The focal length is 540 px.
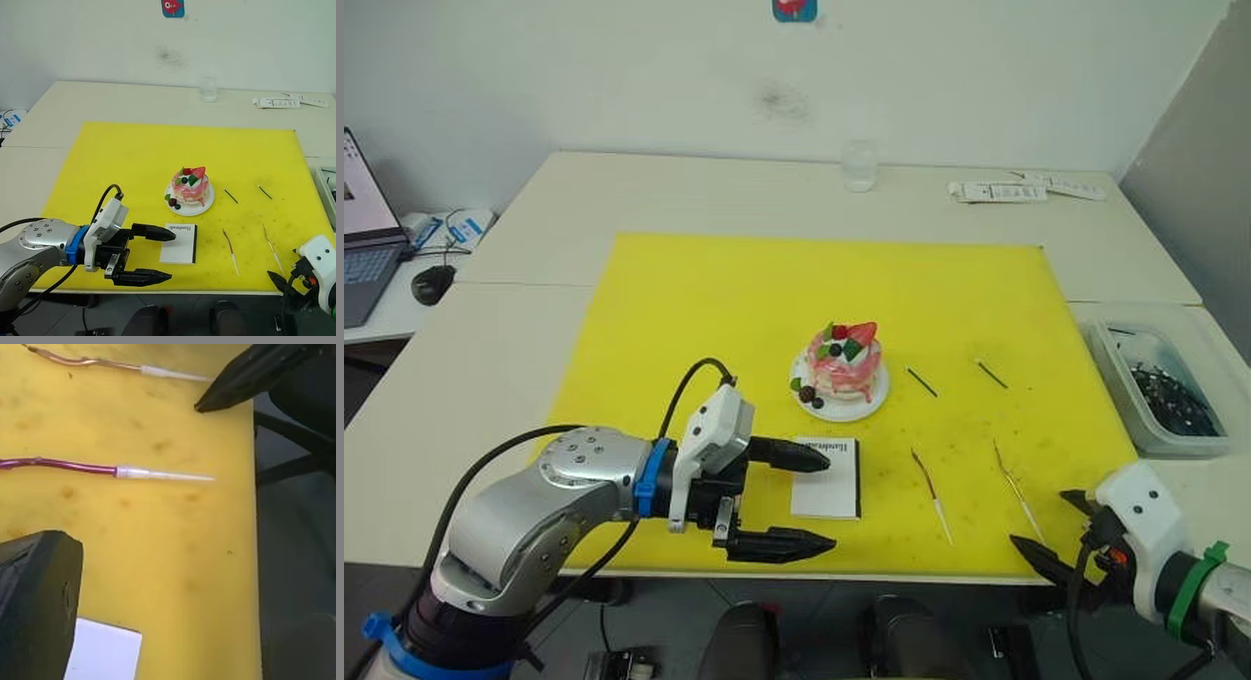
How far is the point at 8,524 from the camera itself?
0.680 ft

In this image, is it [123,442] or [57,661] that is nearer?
[57,661]

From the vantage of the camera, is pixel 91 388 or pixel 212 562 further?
pixel 91 388

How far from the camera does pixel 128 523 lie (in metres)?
0.225

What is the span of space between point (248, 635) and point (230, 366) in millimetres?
155

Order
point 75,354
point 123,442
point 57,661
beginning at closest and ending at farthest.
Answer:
point 57,661 → point 123,442 → point 75,354

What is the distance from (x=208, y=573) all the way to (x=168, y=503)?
0.040 metres

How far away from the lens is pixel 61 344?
0.306 meters

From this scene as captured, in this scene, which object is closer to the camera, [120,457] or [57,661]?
[57,661]

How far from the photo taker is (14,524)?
208 mm

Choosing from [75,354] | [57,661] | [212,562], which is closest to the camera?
[57,661]

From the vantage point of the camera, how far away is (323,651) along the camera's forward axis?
1.244 ft

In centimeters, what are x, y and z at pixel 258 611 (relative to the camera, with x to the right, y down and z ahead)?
(3.6, 4.0, 21.3)

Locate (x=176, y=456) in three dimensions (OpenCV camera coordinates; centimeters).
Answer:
(0.4, -2.7, 26.5)

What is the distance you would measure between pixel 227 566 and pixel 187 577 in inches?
0.78

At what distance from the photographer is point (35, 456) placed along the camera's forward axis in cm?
23.8

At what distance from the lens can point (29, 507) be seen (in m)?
0.217

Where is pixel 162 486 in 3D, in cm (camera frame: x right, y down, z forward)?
(-0.3, -1.2, 24.7)

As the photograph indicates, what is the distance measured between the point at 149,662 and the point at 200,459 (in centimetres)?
11.7

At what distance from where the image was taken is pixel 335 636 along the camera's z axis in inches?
14.62

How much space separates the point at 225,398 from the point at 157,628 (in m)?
0.149

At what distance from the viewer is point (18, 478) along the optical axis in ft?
0.741

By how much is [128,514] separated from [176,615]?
51 mm
